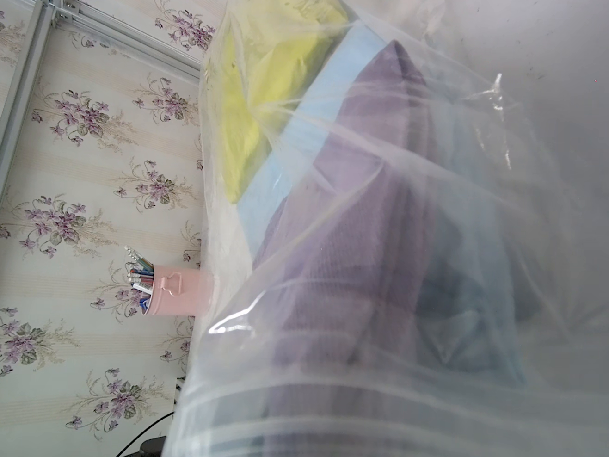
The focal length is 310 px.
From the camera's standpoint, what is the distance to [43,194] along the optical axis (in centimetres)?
62.9

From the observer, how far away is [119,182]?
71.3 cm

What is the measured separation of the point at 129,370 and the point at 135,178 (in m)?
0.399

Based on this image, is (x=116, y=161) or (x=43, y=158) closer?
(x=43, y=158)

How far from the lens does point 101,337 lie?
658 mm

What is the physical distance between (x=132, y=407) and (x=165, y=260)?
0.297 meters

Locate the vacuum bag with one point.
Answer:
(388, 281)

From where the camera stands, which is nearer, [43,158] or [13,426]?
[13,426]

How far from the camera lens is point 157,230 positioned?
2.452 feet

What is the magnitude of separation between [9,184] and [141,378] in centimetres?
44.7

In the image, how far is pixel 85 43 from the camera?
2.304 ft

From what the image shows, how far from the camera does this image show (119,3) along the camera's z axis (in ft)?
2.205

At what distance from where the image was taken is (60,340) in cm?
61.8

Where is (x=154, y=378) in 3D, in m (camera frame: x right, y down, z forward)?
(-0.337, 0.311, 0.706)

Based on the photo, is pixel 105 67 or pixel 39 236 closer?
pixel 39 236

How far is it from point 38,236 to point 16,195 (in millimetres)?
83

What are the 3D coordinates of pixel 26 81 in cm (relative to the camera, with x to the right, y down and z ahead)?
(-55.1, -27.1, 61.2)

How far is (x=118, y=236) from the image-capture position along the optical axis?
27.48 inches
